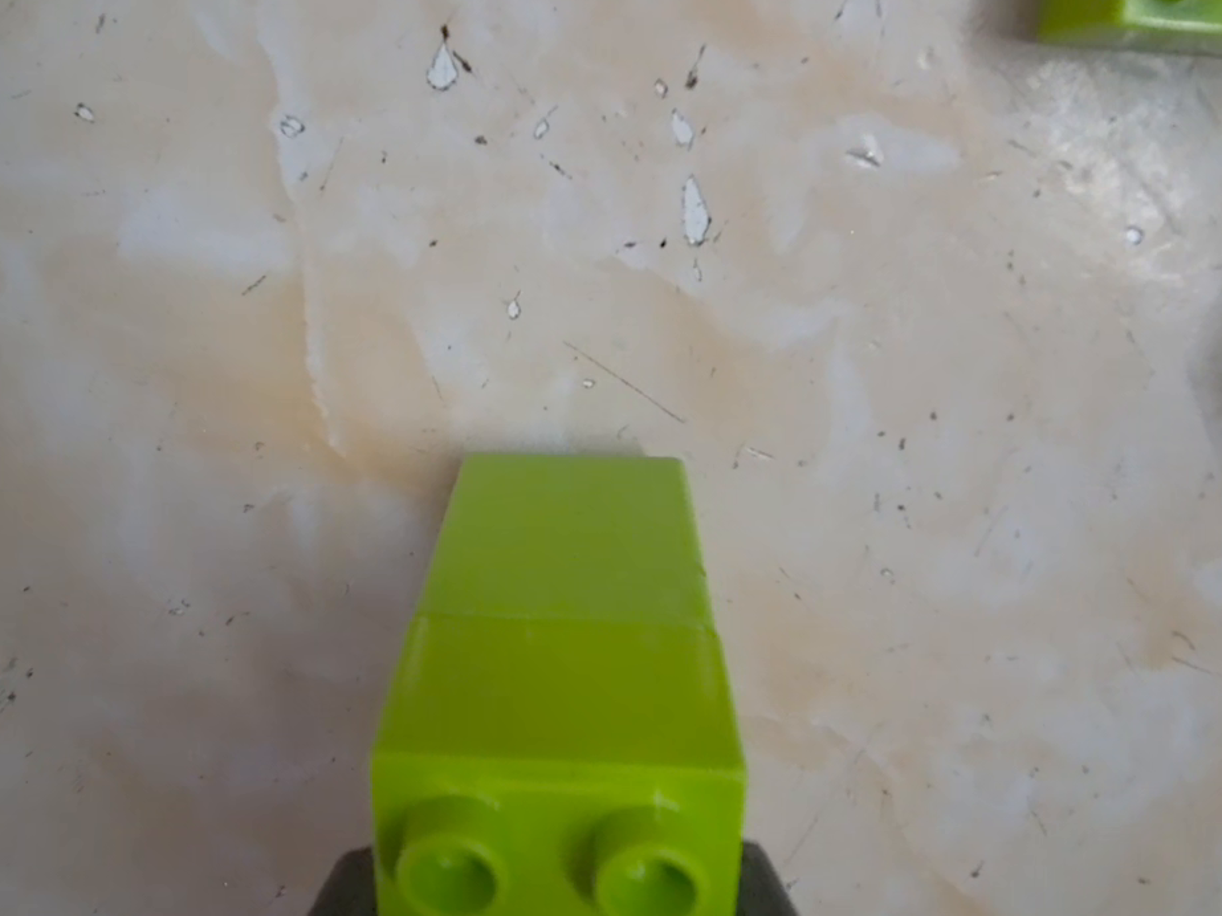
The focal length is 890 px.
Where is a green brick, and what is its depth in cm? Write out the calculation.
Position in the image: (557, 770)
Opposite edges: (377, 840), (738, 840)
Size in pixels = 738 − 377 = 361 px
Real size ≈ 3.1 cm
Distance from the camera = focal length × real size ÷ size in pixels = 890 × 3.1 ÷ 361 = 7.6 cm
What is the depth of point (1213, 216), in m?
0.123
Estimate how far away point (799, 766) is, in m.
0.145
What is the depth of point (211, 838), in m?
0.152
